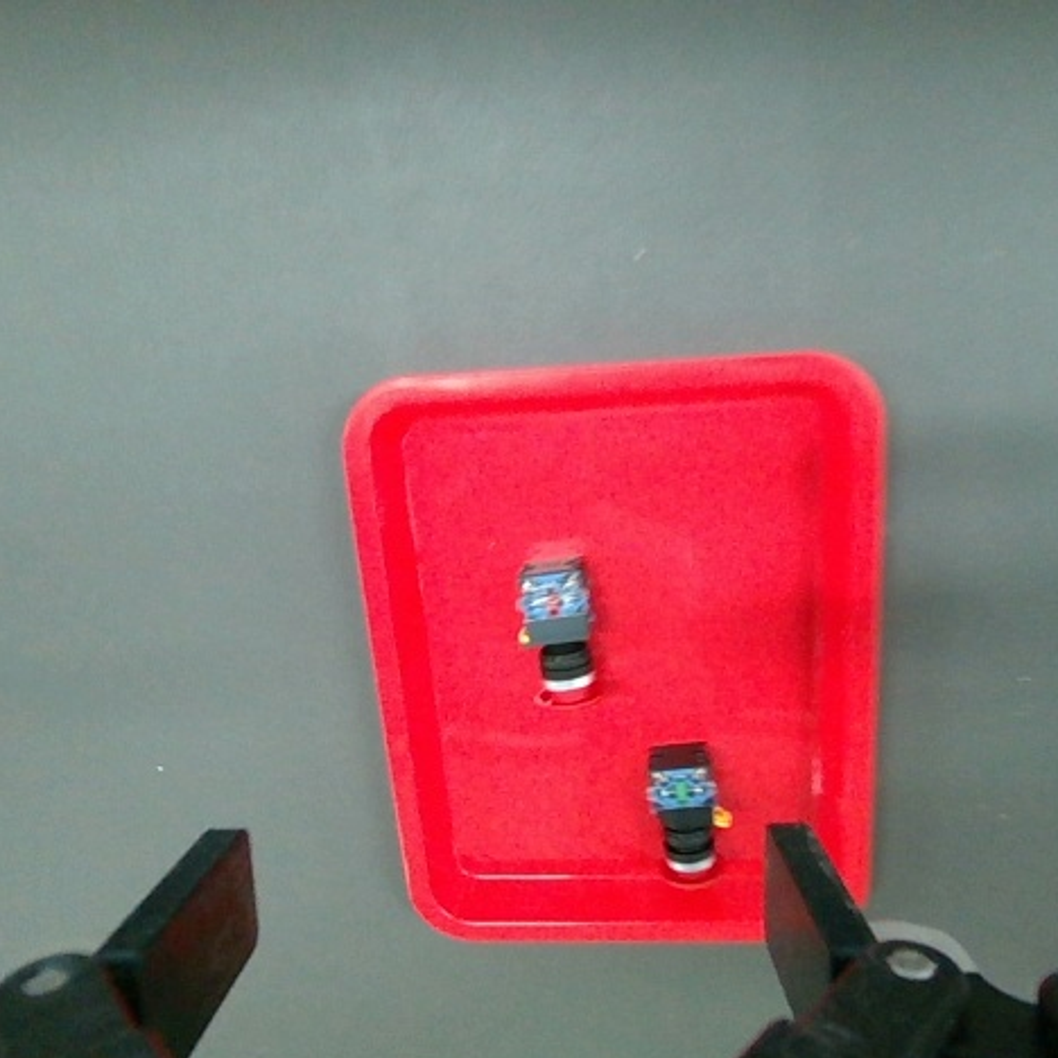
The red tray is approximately 10.3 inches in width.
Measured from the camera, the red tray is 17.7 inches away.
